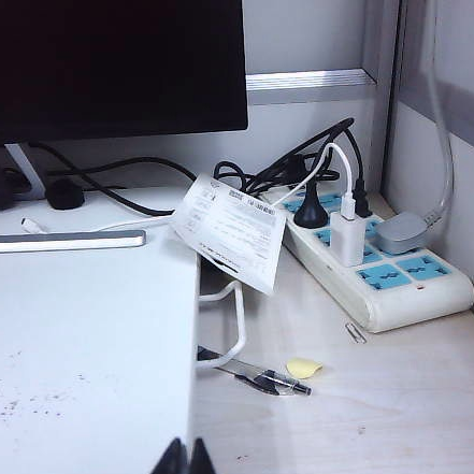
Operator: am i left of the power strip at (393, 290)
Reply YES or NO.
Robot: YES.
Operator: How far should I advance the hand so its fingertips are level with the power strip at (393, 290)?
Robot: 258 mm.
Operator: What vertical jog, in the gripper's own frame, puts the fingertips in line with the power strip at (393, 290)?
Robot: 145 mm down.
